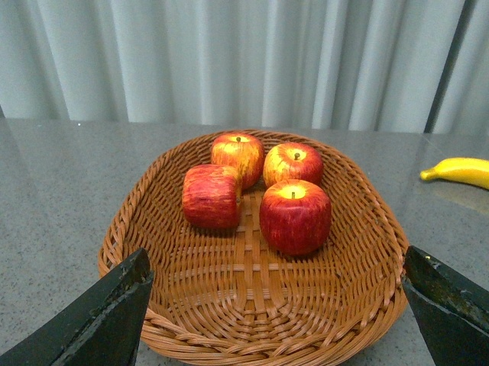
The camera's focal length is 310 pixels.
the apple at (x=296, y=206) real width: 6.5 cm.
